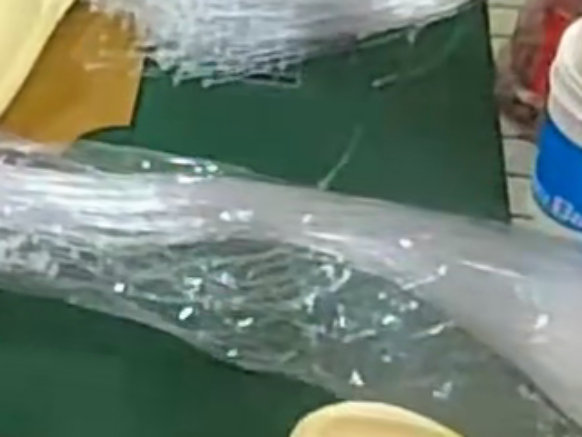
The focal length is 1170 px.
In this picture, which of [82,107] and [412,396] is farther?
[82,107]

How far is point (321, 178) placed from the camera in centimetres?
64.4

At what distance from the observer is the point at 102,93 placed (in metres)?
0.671

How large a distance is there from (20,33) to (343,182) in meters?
0.198

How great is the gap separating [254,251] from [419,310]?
0.080 metres

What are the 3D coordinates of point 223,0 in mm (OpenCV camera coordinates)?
(-41, -132, 712)

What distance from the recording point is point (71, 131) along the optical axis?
64.2cm

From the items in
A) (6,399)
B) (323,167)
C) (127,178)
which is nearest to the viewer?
(6,399)

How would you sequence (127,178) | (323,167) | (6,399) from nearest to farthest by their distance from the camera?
(6,399) → (127,178) → (323,167)

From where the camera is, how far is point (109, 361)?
52.7cm

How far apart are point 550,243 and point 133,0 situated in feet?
0.910

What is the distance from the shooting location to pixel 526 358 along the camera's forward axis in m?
0.522

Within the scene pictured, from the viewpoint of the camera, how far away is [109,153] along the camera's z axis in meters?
0.580

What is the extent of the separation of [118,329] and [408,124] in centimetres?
22.7

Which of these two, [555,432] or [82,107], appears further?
[82,107]

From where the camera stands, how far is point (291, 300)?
54.9cm

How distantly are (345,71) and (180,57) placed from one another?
0.098 meters

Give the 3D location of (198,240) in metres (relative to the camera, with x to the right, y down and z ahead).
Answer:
(-0.044, 0.010, 0.556)

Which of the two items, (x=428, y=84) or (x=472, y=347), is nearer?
(x=472, y=347)

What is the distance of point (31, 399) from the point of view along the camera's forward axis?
1.683 ft

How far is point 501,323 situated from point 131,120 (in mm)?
244

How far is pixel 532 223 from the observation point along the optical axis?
633mm

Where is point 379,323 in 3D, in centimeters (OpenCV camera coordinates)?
(3.9, 4.7, 54.5)
